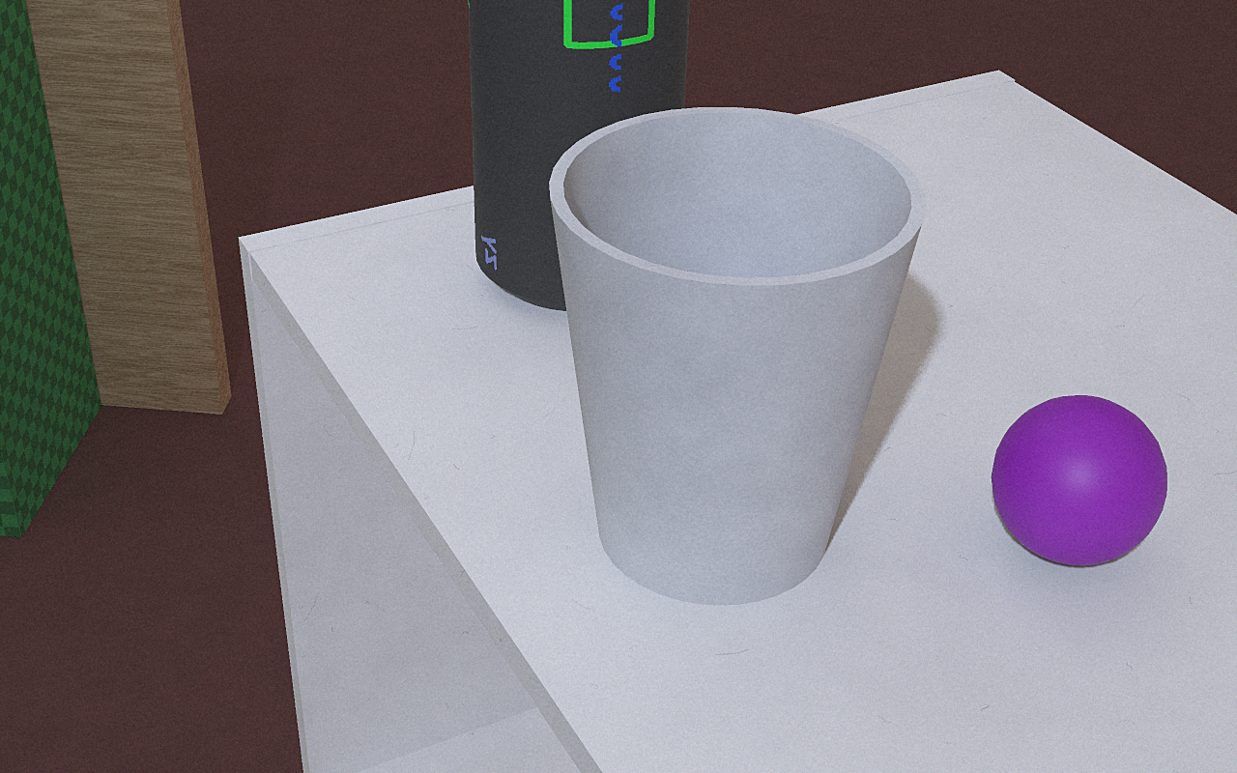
The ball at (1079,480) lies at roughly 37.3 centimeters from the camera.
The distance of the ball at (1079,480) from point (1197,55) is about 409.9 centimeters.
The distance between the lens and the cup at (727,361) is 33.4 centimeters.
The distance from the cup at (727,361) to point (657,206) is 6.8 centimeters.
From where the picture was taken, point (317,171) is about 354.3 centimeters away.
Of point (1219,196) and point (292,571), nearest the camera position is point (292,571).
Between point (1219,278) and point (462,175), the object deeper in the scene is point (462,175).
